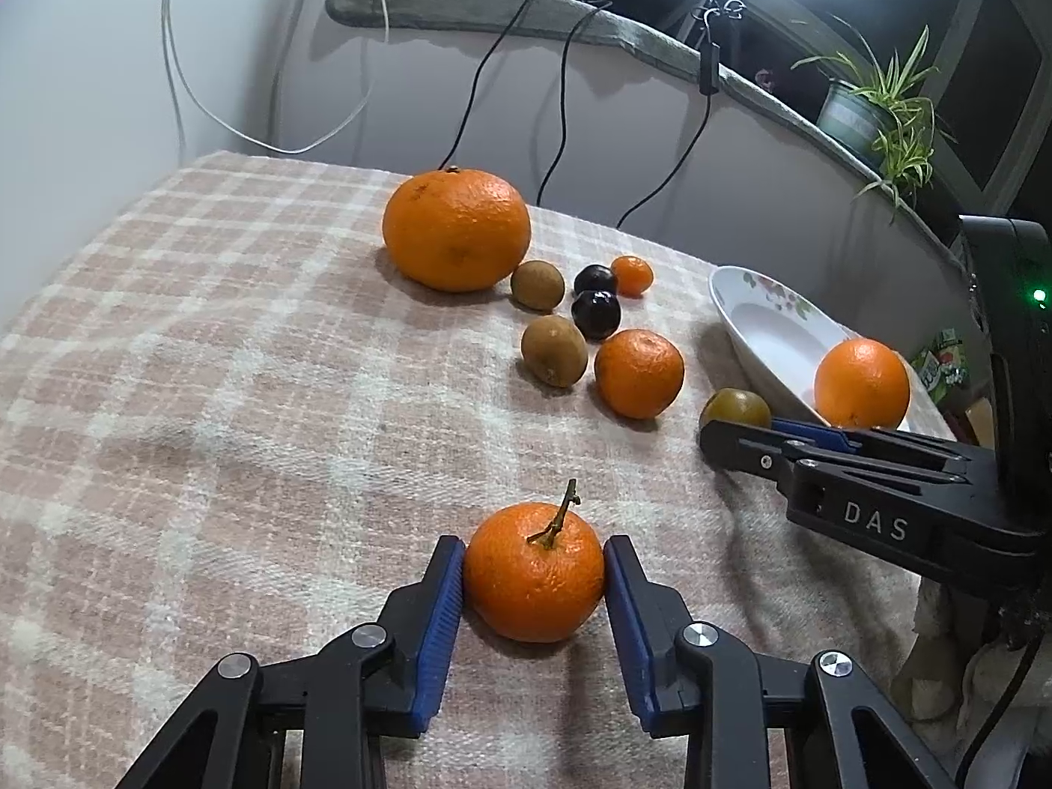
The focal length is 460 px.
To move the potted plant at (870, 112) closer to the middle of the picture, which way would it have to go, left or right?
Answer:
Left
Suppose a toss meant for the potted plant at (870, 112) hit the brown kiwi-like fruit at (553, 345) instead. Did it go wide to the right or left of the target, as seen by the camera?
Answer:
Left
